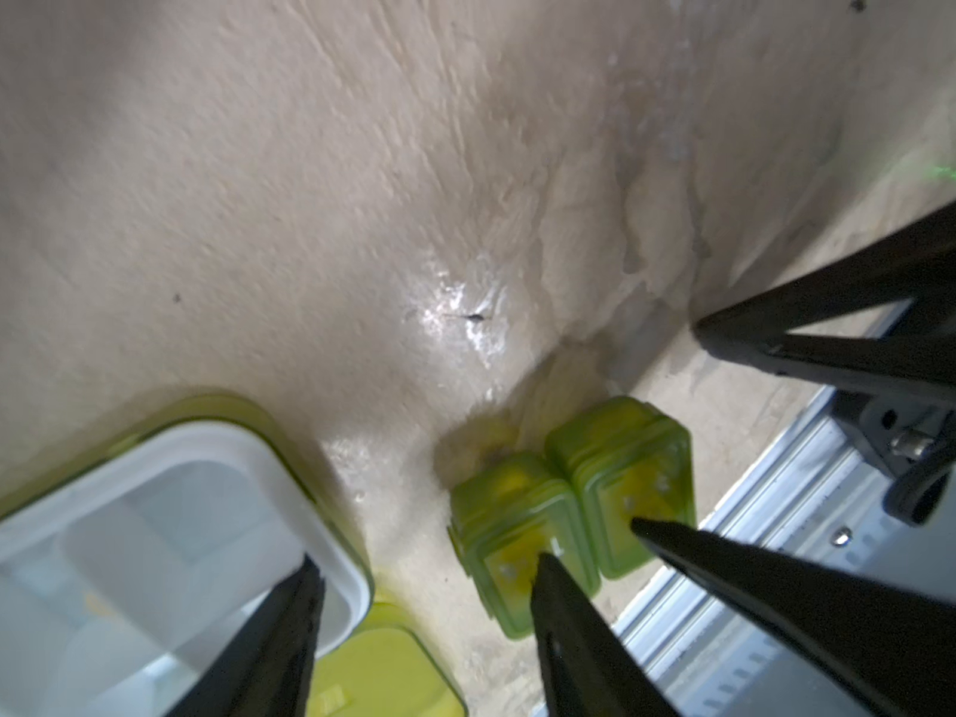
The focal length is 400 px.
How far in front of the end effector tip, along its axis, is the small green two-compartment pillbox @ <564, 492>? Roughly 0.7 cm ahead of the tips.
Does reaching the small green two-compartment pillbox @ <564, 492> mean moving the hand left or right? Right, that's it.
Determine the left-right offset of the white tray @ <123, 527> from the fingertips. Around 6.4 cm to the left.
